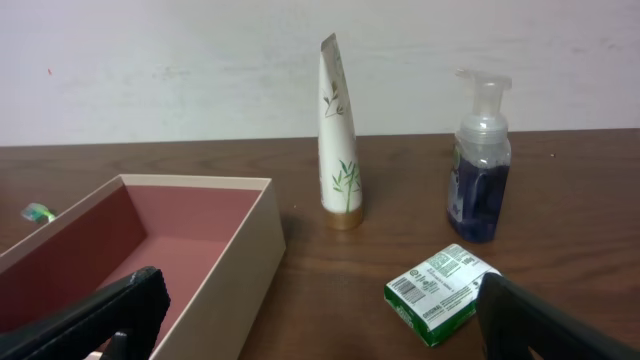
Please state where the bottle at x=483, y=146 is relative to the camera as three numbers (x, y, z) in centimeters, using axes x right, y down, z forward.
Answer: 15.5, -3.0, 30.1
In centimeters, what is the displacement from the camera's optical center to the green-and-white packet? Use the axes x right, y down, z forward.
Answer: 9.3, 9.3, 26.0
